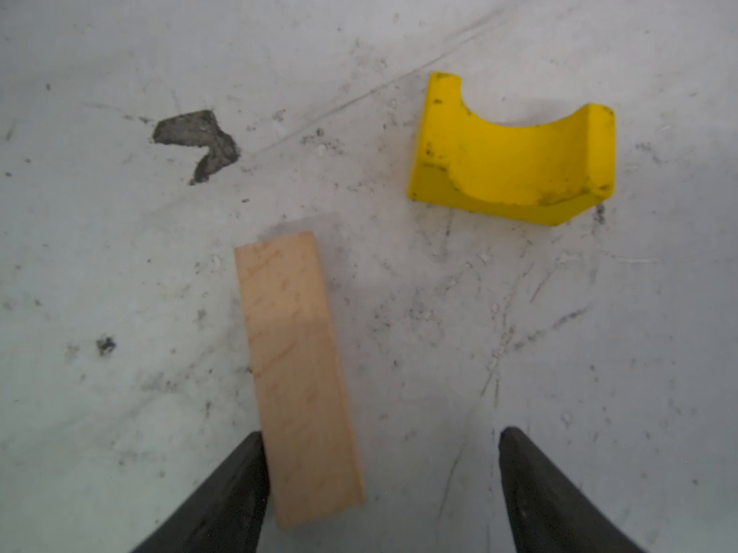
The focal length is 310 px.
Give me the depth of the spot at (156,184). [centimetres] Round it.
Roughly 11 cm.
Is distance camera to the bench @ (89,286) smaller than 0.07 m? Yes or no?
No.
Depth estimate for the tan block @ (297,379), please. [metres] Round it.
Roughly 0.09 m.
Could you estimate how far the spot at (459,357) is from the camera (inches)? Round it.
Roughly 4 in.
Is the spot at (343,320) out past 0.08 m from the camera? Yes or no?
Yes.
